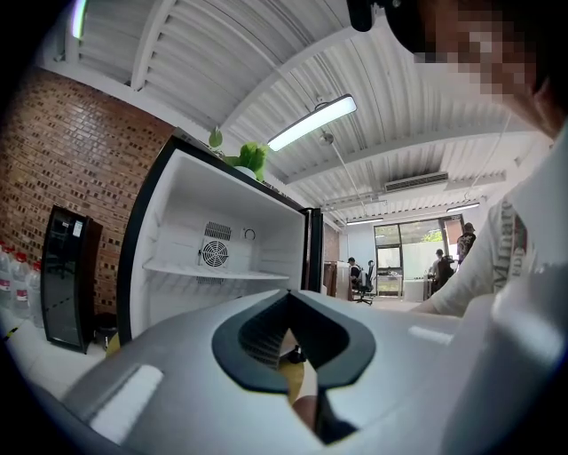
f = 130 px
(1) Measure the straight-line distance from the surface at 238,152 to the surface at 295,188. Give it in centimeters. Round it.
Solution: approx 159 cm
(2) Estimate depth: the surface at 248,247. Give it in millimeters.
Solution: The camera is 491 mm from the surface at 248,247.
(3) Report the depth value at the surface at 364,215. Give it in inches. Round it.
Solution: I'd estimate 167 in.
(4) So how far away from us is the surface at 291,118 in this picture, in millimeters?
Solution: Close to 1609 mm.
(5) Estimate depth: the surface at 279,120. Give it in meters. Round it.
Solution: 1.65 m.
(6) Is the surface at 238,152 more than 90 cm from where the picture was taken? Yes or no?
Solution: yes
